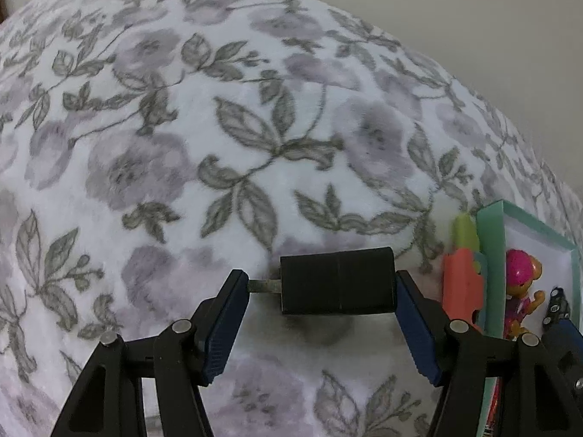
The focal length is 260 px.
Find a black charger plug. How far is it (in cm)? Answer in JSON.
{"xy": [338, 281], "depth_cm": 11.0}
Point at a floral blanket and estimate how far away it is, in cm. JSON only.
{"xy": [190, 135], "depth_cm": 15.1}
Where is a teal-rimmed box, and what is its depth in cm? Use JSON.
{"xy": [490, 256], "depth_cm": 17.7}
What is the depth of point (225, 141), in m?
0.157
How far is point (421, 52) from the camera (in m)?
0.286
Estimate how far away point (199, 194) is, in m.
0.141
